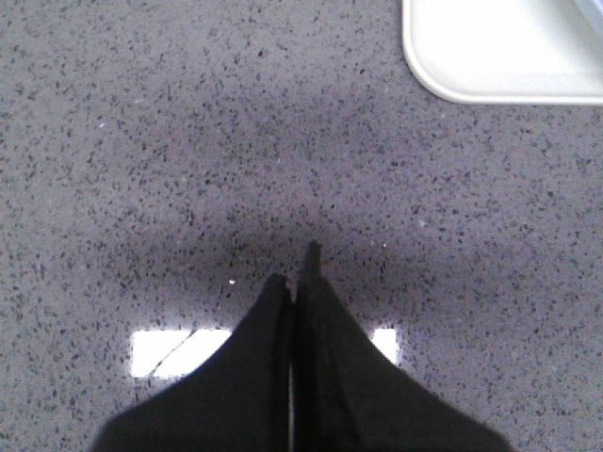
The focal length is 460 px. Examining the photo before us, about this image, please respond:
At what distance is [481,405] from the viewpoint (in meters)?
0.22

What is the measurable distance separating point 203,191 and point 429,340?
13.1cm

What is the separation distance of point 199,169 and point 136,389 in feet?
0.35

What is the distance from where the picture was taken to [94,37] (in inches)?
9.23

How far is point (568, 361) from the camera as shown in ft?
0.73

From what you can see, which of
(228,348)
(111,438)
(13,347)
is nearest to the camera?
(111,438)

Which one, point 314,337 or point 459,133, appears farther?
point 459,133

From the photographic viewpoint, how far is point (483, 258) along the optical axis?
0.23 metres

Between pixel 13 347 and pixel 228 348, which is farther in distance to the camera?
pixel 13 347

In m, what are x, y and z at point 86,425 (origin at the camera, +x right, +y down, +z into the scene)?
(-0.100, 0.101, 0.215)

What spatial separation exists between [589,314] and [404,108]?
134mm

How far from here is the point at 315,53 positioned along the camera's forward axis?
0.23 meters

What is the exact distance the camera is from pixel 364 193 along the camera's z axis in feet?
0.74

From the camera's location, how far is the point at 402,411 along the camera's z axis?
6.5 cm

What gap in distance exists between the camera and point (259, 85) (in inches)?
9.19

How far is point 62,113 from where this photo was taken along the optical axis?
0.23 m

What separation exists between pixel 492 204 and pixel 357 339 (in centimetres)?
16.7

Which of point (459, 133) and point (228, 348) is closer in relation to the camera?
point (228, 348)

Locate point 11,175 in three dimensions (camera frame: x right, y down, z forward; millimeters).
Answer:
(-141, -14, 227)

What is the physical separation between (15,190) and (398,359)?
20.1 cm

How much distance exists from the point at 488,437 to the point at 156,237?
19.2 centimetres

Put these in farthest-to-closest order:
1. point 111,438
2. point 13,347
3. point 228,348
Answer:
point 13,347 > point 228,348 > point 111,438

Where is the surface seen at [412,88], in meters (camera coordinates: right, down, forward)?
(0.055, -0.059, 0.233)
